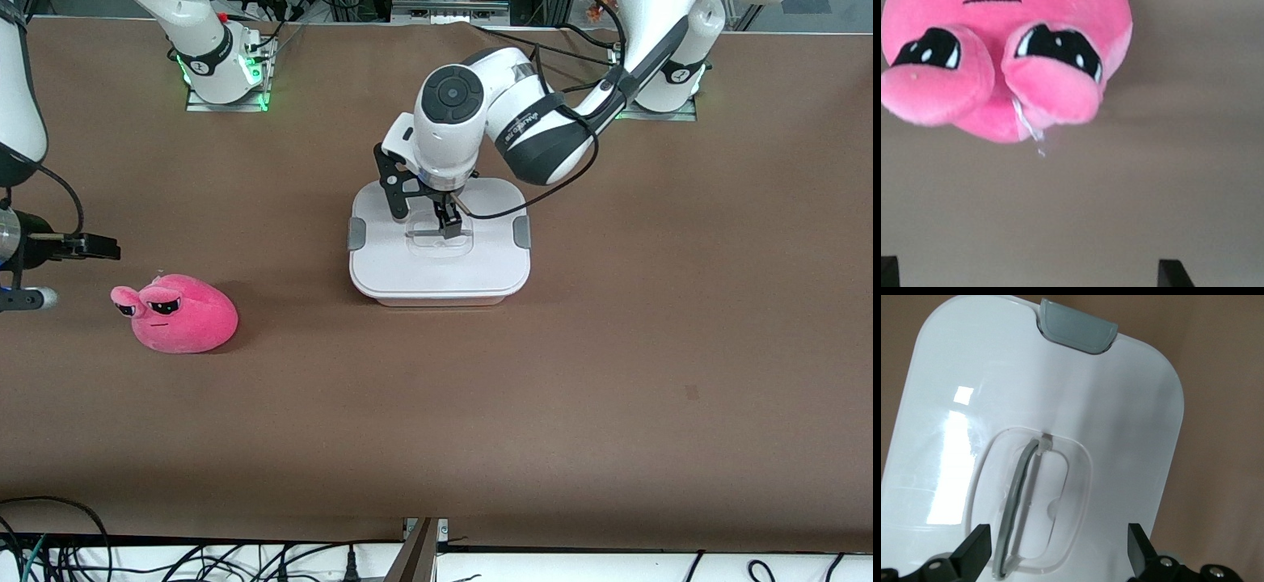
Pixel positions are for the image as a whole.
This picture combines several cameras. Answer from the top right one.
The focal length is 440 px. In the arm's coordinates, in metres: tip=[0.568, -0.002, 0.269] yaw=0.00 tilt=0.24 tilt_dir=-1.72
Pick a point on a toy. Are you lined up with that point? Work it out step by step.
Toy: at (1004, 29)
Where the gripper would land: (1058, 72)
Offset right in the picture ≈ -0.025 m
Offset up in the picture ≈ 0.068 m
Picture right, in the arm's axes = (cos(yaw), sin(yaw)) = (cos(0.00), sin(0.00)) = (1.000, 0.000)
Picture up, in the arm's axes = (-sin(yaw), cos(yaw)) = (0.000, 1.000)
Move = offset right × picture right + offset up × picture up = -0.025 × (1.000, 0.000) + 0.068 × (0.000, 1.000) = (-0.025, 0.068) m
New position = tip + move = (0.568, -0.002) + (-0.025, 0.068) = (0.543, 0.066) m
Length of the move = √((-0.025)² + 0.068²) = 0.072 m
Lined up (within 0.02 m)? 0.072 ≥ 0.02, so no
